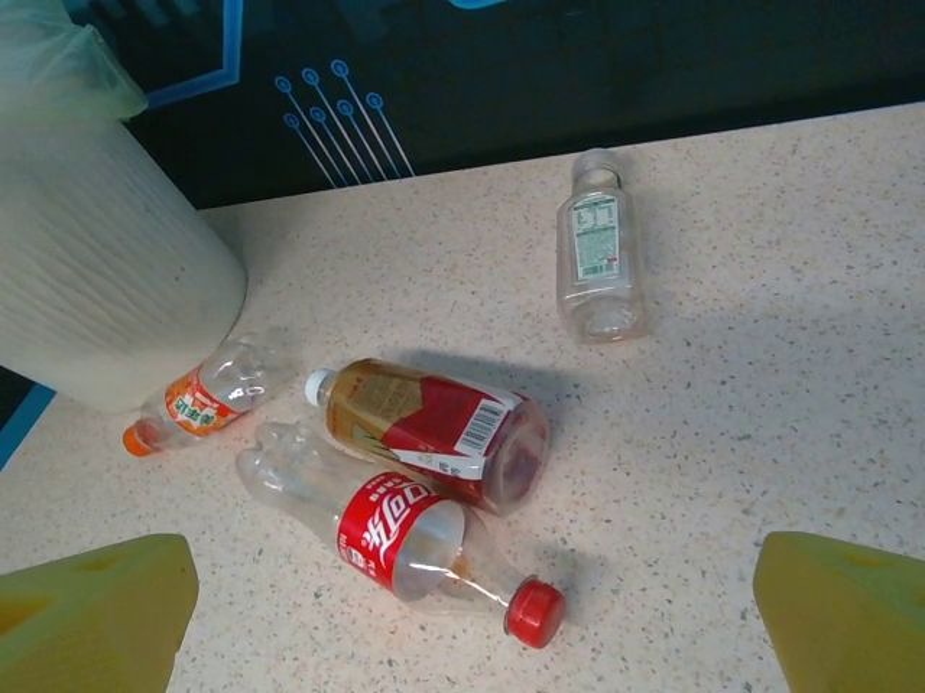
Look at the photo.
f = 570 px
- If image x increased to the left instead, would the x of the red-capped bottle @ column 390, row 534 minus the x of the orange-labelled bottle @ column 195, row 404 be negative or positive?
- negative
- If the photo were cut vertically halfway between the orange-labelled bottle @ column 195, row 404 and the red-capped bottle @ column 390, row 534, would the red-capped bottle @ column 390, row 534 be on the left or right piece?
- right
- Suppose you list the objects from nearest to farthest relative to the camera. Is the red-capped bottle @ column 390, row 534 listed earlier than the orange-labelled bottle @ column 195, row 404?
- yes
